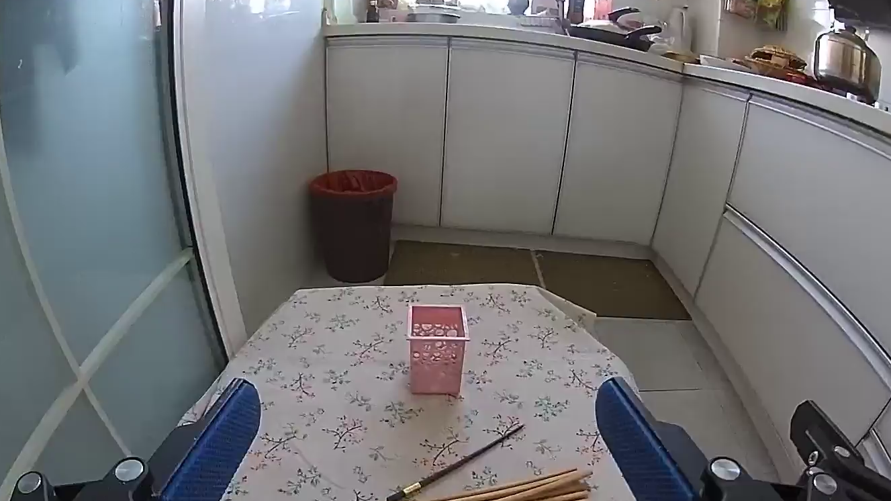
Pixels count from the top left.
<question>Need the farther of the floral cloth at pixel (346, 434) and the black chopstick at pixel (413, 488) from the camera. Tell me briefly.</question>
<answer>Probably the floral cloth.</answer>
<question>In this image, is the pink basket at pixel (439, 370) narrower than 3.6 centimeters?</question>
<answer>no</answer>
<question>Determine the length of the pink basket at pixel (439, 370). Measure in centimetres. Tell me briefly.</question>
<answer>About 12.0 centimeters.</answer>
